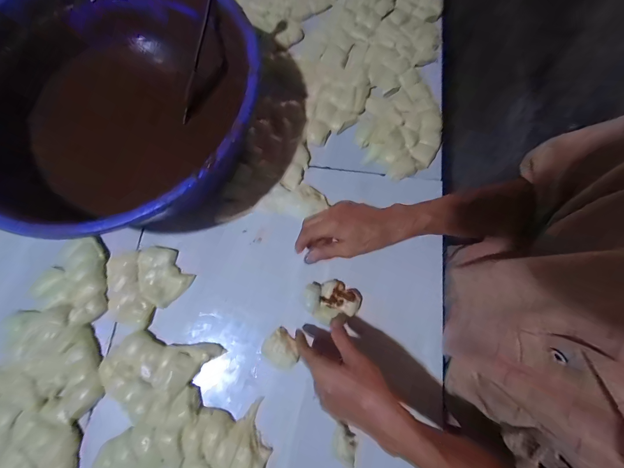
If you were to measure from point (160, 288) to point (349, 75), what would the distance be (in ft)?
1.644

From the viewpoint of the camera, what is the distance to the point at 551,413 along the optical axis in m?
0.234

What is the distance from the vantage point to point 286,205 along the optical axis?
0.454 metres

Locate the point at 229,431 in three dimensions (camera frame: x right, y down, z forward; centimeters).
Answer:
(-11.4, 27.3, 37.2)

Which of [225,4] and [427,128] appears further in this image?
[427,128]

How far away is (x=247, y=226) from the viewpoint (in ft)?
1.487

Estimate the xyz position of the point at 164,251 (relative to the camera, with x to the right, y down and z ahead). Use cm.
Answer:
(-24.0, 2.8, 43.8)

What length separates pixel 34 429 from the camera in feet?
1.223

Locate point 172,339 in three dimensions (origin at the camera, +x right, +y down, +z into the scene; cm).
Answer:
(-21.0, 15.9, 40.4)

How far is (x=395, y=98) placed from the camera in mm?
493

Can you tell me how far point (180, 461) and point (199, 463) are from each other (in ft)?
0.080

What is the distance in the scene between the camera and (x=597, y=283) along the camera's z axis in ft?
0.728

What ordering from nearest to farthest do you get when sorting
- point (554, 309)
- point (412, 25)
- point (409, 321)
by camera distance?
1. point (554, 309)
2. point (409, 321)
3. point (412, 25)

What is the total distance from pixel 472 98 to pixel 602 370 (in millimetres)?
828

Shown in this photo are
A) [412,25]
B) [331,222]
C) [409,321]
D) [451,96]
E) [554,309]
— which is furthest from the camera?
[451,96]

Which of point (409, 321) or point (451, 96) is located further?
point (451, 96)

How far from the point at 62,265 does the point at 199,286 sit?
0.229m

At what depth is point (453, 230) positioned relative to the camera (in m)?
0.372

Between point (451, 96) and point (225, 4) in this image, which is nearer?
point (225, 4)

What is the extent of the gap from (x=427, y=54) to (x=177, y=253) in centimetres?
61.5

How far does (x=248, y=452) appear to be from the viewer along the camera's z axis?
36.4 centimetres

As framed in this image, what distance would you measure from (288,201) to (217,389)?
29.9 centimetres

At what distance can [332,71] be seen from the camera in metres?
0.517
